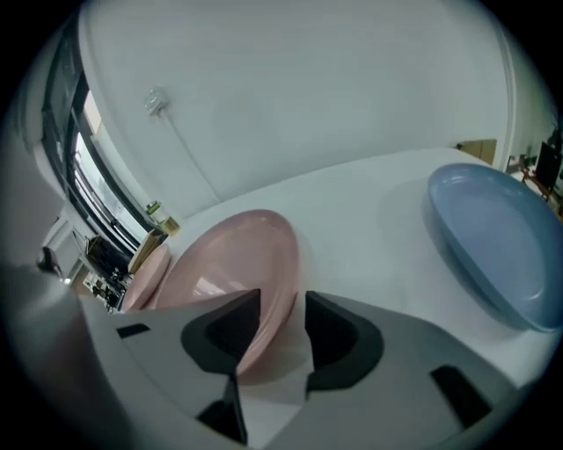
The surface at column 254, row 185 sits 0.506 m from the camera.
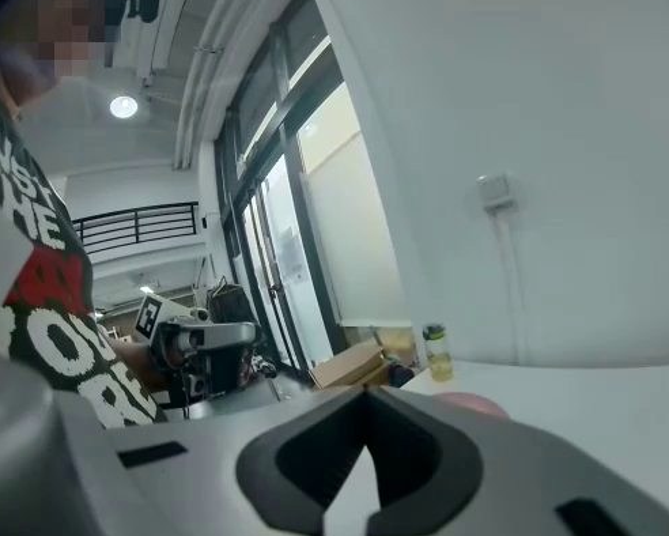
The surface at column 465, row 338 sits 0.560 m from the camera.
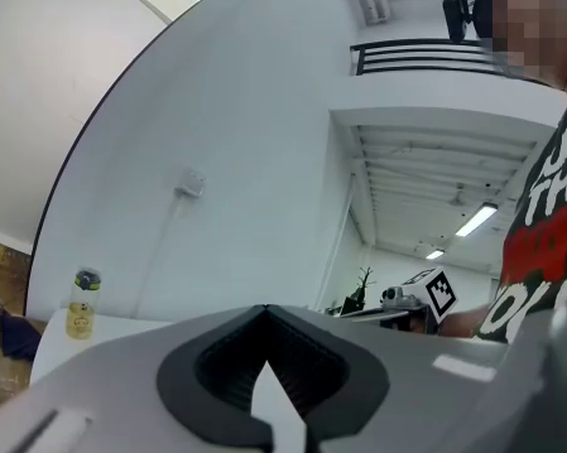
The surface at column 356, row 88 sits 1.370 m from the camera.
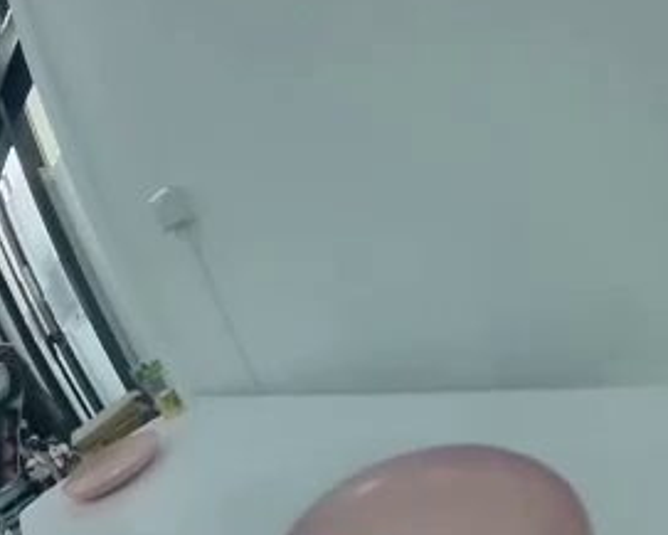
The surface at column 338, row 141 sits 0.656 m from the camera.
